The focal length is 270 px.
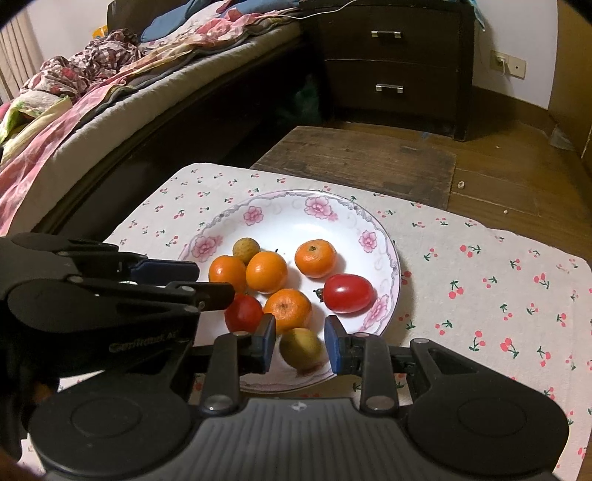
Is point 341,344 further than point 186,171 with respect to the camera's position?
No

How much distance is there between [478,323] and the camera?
181mm

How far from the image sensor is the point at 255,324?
190 millimetres

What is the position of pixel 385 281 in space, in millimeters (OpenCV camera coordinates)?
(64, 17, 194)

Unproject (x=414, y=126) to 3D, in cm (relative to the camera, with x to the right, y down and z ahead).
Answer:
(42.0, -47.3, 85.5)

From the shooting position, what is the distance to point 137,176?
40.4 centimetres

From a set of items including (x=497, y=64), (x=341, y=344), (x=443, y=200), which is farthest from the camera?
(x=497, y=64)

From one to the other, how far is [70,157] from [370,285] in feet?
1.403

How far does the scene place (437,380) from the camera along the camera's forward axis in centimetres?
6.2

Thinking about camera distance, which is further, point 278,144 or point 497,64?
point 497,64

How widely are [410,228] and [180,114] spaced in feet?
1.522

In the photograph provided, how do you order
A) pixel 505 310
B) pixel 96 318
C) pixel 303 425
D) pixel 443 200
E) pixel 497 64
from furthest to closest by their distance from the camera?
pixel 497 64, pixel 443 200, pixel 505 310, pixel 96 318, pixel 303 425

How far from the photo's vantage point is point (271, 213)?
272mm

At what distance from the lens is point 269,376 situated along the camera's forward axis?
0.170 m

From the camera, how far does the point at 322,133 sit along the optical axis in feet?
1.415

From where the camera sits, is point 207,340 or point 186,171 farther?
point 186,171

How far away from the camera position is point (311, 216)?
0.868 ft

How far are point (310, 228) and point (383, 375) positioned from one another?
0.203 metres

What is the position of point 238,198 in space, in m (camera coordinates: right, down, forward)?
(-0.073, -0.073, 0.333)

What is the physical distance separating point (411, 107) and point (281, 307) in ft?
2.998

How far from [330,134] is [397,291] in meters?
0.333

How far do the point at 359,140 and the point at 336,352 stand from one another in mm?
377

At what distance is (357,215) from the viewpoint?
0.236 metres
